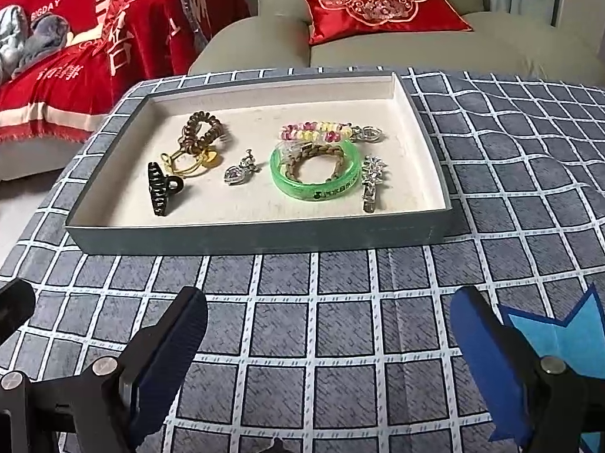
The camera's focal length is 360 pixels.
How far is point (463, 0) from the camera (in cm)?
105.6
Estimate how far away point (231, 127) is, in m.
0.364
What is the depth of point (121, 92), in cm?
79.0
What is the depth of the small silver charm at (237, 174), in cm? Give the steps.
Physical size ≈ 3.3 cm
Edges: (227, 184), (254, 158)
Size in the image = sqrt((254 - 227)^2 + (184 - 158)^2) = 37 px
Distance = focal length * physical size / size in the image = 360 * 3.3 / 37 = 32.1 cm
